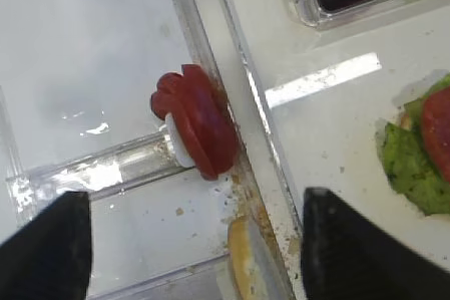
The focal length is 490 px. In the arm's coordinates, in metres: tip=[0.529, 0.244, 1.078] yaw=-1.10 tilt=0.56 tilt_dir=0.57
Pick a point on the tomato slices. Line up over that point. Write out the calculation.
Tomato slices: pixel (197, 121)
Spot straight below the gripper: (215, 208)
Gap right in the image ≈ -0.009 m
Gap up in the image ≈ 0.057 m
Image right, in the arm's axes = (cos(yaw), sin(yaw)) = (cos(-1.10), sin(-1.10)) = (0.454, -0.891)
Image up, in the arm's axes = (-sin(yaw), cos(yaw)) = (0.891, 0.454)
Move = gap right × image right + gap up × image up = -0.009 × (0.454, -0.891) + 0.057 × (0.891, 0.454) = (0.047, 0.034) m
New position = tip + move = (0.529, 0.244) + (0.047, 0.034) = (0.576, 0.278) m
Length of the move = √(0.047² + 0.034²) = 0.058 m
Lined up to begin with (within 0.02 m)? 0.058 ≥ 0.02, so no
